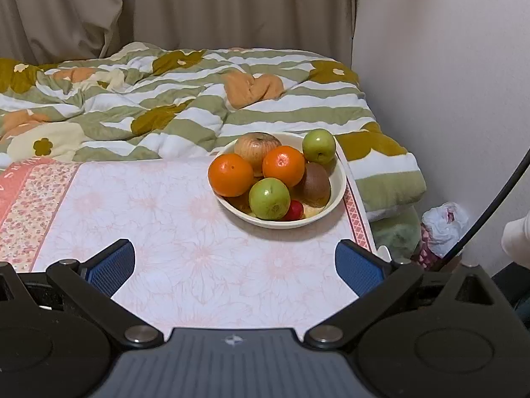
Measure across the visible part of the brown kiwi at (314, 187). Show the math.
Actual span: about 5.8 cm
Edge pixels: (308, 205), (322, 167)
Apparent span = sqrt((322 - 308)^2 + (205 - 167)^2) = 40 px
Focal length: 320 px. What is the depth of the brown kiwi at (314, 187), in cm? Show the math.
Depth = focal length * actual span / apparent span = 320 * 5.8 / 40 = 46.4 cm
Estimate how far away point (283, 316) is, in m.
0.327
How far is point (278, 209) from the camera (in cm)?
38.7
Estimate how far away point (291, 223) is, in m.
0.385
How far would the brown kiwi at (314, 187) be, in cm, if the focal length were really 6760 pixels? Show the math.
Depth = focal length * actual span / apparent span = 6760 * 5.8 / 40 = 980.2 cm
